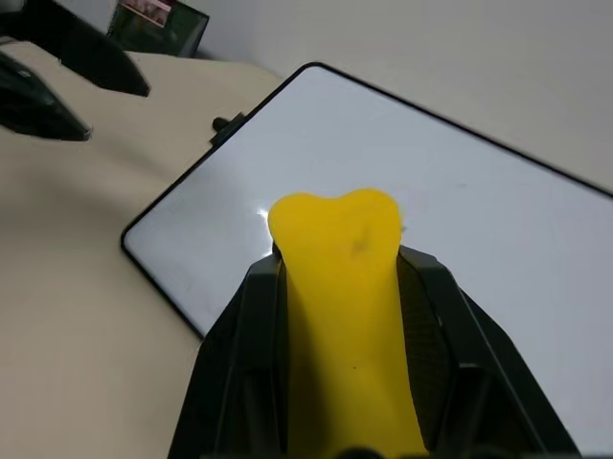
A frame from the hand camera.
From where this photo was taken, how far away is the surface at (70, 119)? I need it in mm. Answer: approximately 186 mm
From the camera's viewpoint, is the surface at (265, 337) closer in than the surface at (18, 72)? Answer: yes
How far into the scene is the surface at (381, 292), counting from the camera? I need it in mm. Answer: approximately 90 mm
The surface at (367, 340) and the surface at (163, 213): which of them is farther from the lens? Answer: the surface at (163, 213)
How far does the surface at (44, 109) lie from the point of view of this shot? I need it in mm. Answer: approximately 177 mm
